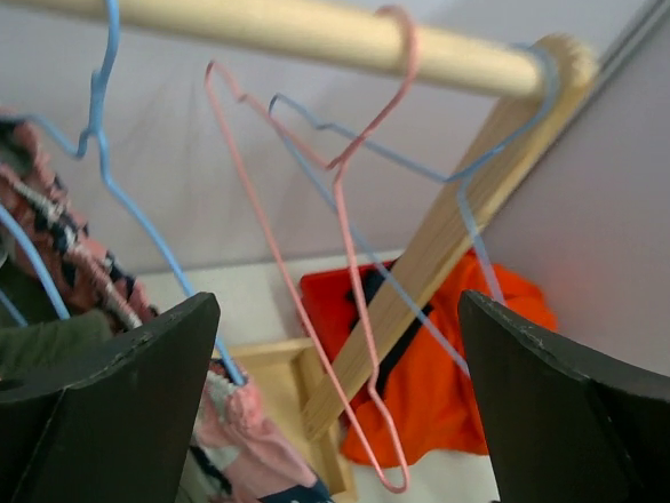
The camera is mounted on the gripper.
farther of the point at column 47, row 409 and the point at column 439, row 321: The point at column 439, row 321
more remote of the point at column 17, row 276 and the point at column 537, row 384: The point at column 17, row 276
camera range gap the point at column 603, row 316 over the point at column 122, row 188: 20.3 cm
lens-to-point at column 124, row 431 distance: 8.7 cm
